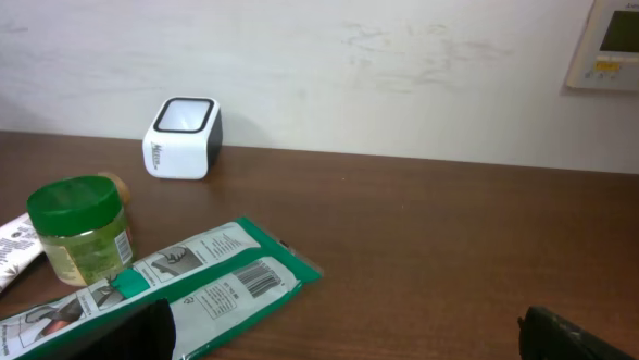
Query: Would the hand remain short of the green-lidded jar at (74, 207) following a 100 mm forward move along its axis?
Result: Yes
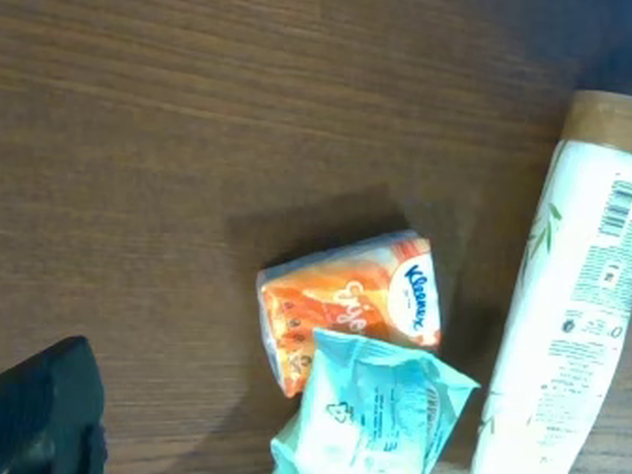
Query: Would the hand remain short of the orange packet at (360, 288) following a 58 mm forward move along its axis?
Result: Yes
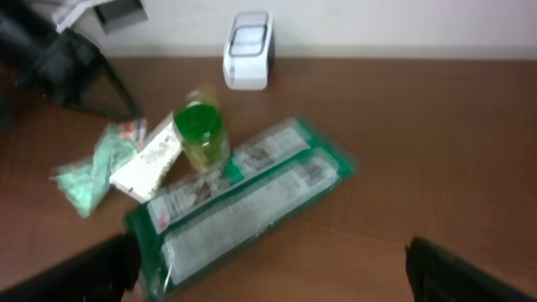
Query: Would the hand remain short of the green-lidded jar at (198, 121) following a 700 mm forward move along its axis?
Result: No
